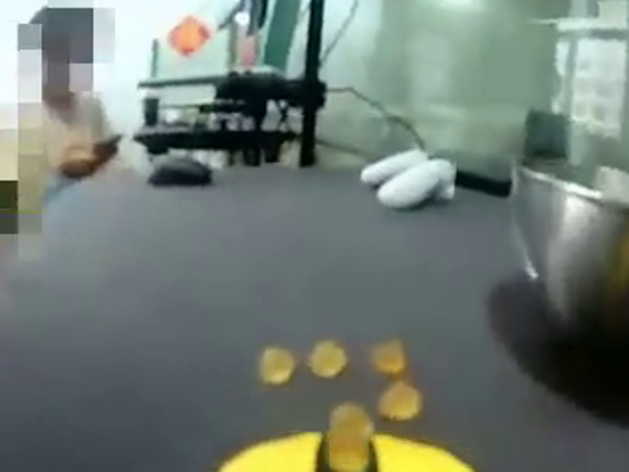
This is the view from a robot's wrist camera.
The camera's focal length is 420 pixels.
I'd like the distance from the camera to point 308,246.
~333 millimetres.

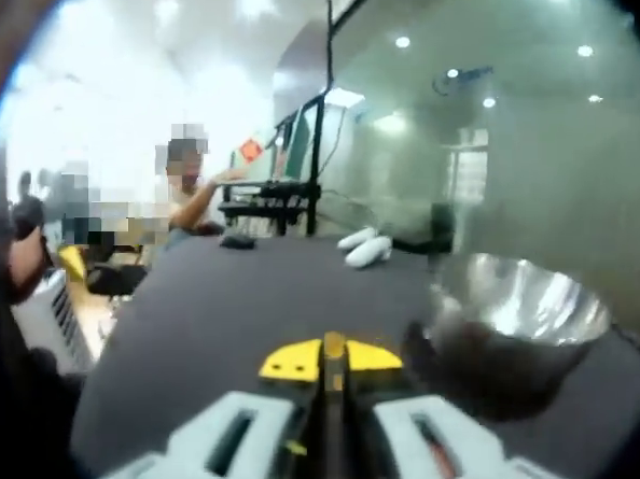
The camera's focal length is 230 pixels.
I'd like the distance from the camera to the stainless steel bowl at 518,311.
~166 millimetres.

